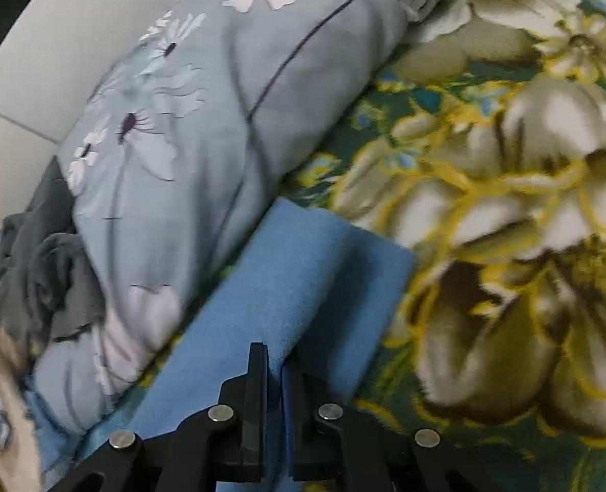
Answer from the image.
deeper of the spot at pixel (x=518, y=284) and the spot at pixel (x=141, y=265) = the spot at pixel (x=141, y=265)
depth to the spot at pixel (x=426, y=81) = 15.1cm
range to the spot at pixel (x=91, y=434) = 22.6cm
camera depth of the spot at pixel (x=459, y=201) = 12.4cm
